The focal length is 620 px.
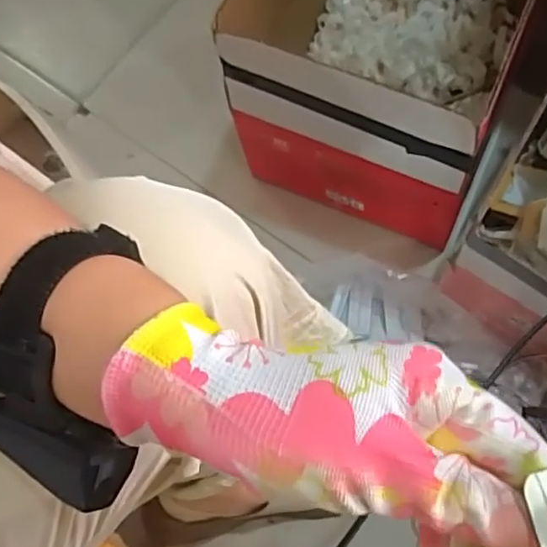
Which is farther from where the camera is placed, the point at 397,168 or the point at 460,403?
the point at 397,168

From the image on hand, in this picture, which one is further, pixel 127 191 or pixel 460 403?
pixel 127 191

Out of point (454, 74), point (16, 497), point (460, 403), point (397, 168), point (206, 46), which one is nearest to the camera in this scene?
point (460, 403)

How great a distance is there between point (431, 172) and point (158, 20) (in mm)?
480

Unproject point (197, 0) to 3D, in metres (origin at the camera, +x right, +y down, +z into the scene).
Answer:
(-0.097, -0.365, 0.901)

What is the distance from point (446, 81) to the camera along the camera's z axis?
29.54 inches

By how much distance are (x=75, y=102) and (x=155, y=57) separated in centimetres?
12.9

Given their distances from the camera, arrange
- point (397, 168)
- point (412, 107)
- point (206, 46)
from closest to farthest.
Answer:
1. point (412, 107)
2. point (397, 168)
3. point (206, 46)

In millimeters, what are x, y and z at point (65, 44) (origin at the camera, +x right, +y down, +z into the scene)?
(-272, -302, 907)

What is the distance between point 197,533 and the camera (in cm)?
63.5

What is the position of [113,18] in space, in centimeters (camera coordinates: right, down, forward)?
(-20.7, -33.8, 90.6)

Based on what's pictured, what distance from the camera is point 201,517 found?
23.68 inches

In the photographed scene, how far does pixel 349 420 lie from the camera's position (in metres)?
0.183

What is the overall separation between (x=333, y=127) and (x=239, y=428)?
0.467 metres

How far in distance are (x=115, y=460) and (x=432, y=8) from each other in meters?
0.692

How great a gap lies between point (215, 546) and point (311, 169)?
17.43 inches

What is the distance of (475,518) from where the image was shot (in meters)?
0.178

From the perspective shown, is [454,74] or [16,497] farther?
[454,74]

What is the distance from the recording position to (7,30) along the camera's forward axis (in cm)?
93.6

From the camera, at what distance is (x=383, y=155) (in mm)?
610

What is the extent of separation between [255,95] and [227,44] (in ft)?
0.207

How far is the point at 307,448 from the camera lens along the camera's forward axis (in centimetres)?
18.2

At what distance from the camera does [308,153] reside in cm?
68.5
